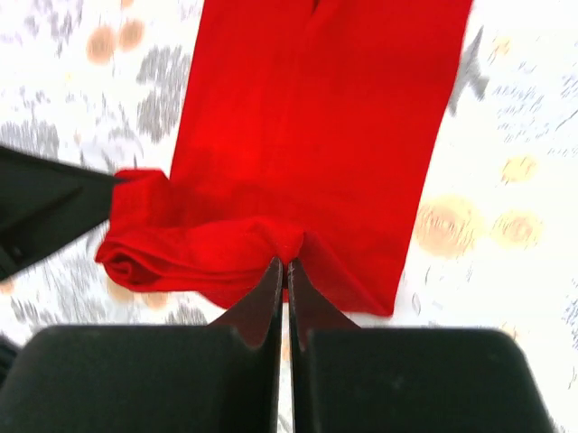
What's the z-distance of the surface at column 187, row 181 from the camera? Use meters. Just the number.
0.307

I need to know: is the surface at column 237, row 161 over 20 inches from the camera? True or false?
false

